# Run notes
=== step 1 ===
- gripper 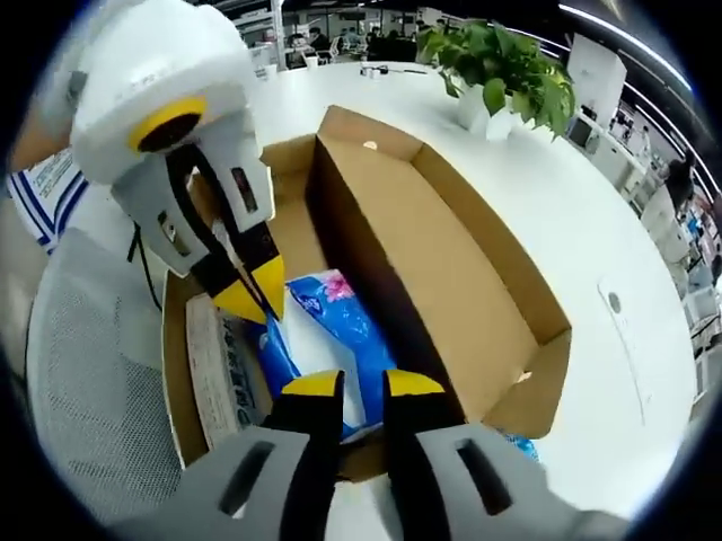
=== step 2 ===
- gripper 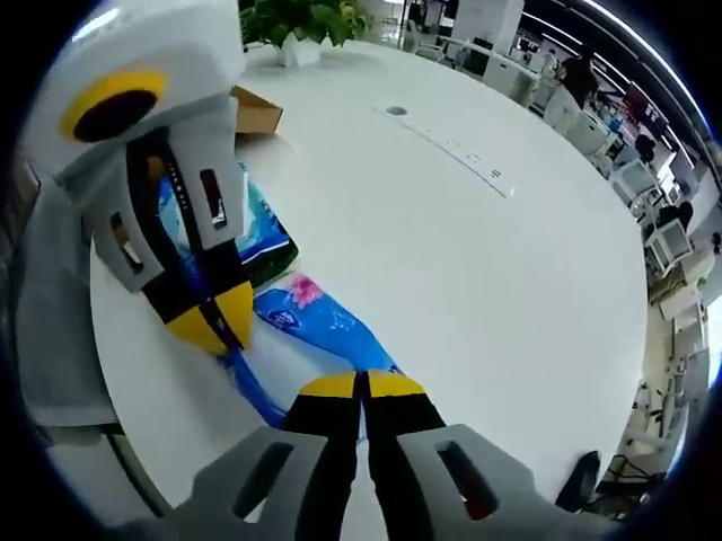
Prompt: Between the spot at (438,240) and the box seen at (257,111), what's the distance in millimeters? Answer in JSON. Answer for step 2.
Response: {"answer_mm": 279}

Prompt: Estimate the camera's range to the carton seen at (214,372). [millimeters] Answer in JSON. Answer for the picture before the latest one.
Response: {"answer_mm": 121}

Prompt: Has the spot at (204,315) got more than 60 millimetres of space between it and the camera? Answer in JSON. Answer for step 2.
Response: {"answer": true}

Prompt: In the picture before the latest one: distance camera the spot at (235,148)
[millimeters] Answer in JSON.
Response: {"answer_mm": 96}

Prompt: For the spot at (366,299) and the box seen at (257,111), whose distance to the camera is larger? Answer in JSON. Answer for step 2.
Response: {"answer": "box seen at (257,111)"}

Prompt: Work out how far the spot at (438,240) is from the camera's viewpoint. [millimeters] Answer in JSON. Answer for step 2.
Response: {"answer_mm": 238}

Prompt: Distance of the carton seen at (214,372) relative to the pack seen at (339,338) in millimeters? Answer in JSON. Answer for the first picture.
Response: {"answer_mm": 88}

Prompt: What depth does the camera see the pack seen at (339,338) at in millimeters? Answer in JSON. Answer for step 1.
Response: {"answer_mm": 153}

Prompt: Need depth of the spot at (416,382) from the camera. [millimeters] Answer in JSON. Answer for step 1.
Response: {"answer_mm": 90}

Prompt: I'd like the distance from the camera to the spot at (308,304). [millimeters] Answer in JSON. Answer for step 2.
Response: {"answer_mm": 160}

